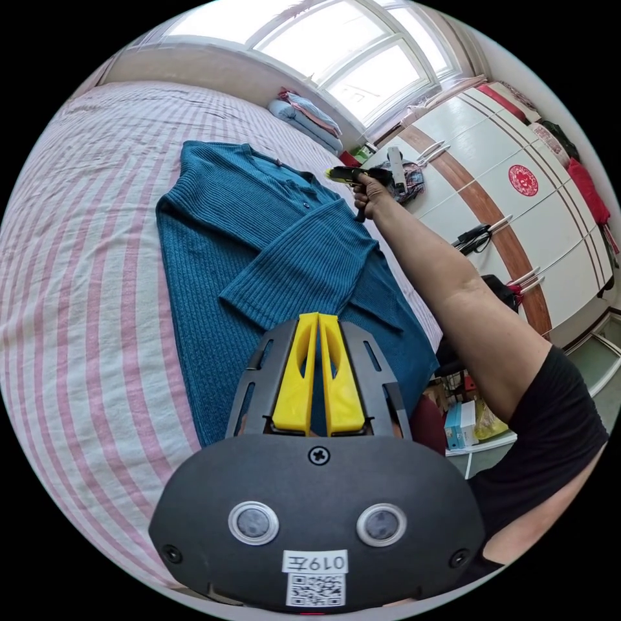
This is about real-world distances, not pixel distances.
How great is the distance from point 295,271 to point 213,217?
163mm

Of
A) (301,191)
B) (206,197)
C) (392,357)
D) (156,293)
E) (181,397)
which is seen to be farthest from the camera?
(301,191)

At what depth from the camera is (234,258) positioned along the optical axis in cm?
24.8

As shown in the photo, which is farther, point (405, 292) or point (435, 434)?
point (405, 292)

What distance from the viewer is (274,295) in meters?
0.262

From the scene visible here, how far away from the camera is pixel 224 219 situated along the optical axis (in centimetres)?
24.8

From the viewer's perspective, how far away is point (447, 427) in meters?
1.718

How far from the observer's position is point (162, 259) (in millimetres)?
180

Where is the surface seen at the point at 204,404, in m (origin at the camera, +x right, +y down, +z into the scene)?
(-0.102, 0.083, 0.140)

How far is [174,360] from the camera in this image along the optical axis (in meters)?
0.153

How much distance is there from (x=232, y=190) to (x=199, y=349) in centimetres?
31.3

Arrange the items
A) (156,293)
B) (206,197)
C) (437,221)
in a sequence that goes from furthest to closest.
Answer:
(437,221)
(206,197)
(156,293)

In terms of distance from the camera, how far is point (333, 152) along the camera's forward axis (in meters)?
1.513

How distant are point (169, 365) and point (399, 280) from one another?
80.7 centimetres

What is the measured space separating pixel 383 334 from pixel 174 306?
420mm

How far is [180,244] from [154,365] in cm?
15.8

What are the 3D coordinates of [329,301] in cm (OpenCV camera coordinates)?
(3.1, -2.8, 33.5)

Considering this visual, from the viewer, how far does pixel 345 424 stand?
2.47 inches

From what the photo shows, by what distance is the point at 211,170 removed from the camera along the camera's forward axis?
0.901 ft

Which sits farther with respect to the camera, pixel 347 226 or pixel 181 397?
pixel 347 226

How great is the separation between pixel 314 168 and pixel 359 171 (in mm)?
580

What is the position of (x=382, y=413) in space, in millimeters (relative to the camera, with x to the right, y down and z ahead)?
(28, 39, 64)

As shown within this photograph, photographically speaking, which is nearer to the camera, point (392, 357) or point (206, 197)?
point (206, 197)
